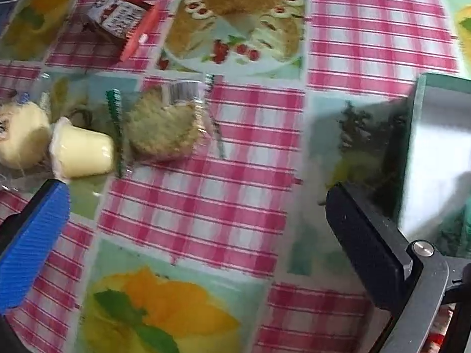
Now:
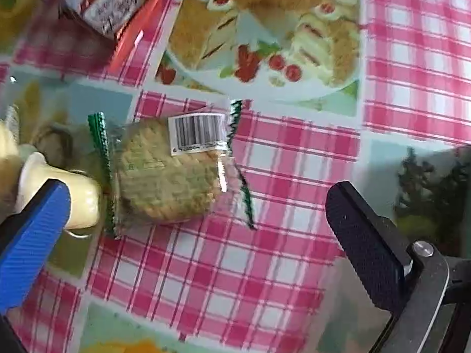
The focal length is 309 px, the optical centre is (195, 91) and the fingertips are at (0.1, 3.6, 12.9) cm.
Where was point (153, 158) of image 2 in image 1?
[151, 112]
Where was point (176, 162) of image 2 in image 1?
[167, 113]
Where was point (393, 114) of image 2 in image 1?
[332, 78]
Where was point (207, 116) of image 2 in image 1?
[188, 82]
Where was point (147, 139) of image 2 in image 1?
[147, 100]
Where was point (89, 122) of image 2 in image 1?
[107, 97]
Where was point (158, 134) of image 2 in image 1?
[155, 96]
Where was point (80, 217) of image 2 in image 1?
[98, 163]
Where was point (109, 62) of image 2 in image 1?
[121, 58]
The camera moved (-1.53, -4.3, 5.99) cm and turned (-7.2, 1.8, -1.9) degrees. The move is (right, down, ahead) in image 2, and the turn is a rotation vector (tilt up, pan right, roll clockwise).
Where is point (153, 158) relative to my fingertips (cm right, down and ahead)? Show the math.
Same point in image 1: (151, 112)
Lens distortion: small
Corrected for the turn = (151, 112) rotated by (7.2, -1.8, 1.9) degrees = (141, 71)
Shift in y = 71 - 158 = -87 px
Pixels from centre = 71 - 91 = -20 px
Depth = (focal length * move down - pixels from centre * move ahead) / shift = (309 * (-4.3) - (-20) * 5.99) / (-87) = (-1328.7 - (-119.8)) / (-87) = -1208.9 / (-87) = 13.9 cm
Right of the camera = (x - centre x) * depth / focal length = (153 - 195) * 13.9 / 309 = -1.9 cm
Down from the camera = (y - centre y) * depth / focal length = (158 - 91) * 13.9 / 309 = 3.0 cm
Offset = (right, down, depth) - fingertips = (-1.9, 3.0, 13.9) - (0.1, 3.6, 12.9) = (-2.0, -0.6, 1.0) cm
If I closed now, would that point be between the fingertips? maybe
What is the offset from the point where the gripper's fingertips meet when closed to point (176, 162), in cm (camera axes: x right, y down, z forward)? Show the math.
Same point in image 1: (167, 113)
Lens distortion: small
Corrected for the turn = (167, 113) rotated by (7.2, -1.8, 1.9) degrees = (157, 73)
Shift in y = 73 - 162 = -89 px
Pixels from centre = 73 - 91 = -18 px
Depth = (focal length * move down - pixels from centre * move ahead) / shift = (309 * (-4.3) - (-18) * 5.99) / (-89) = (-1328.7 - (-107.82)) / (-89) = -1220.88 / (-89) = 13.7 cm
Right of the camera = (x - centre x) * depth / focal length = (176 - 195) * 13.7 / 309 = -0.8 cm
Down from the camera = (y - centre y) * depth / focal length = (162 - 91) * 13.7 / 309 = 3.1 cm
Offset = (right, down, depth) - fingertips = (-0.8, 3.1, 13.7) - (0.1, 3.6, 12.9) = (-0.9, -0.5, 0.8) cm
If I closed now, would that point be between the fingertips? maybe
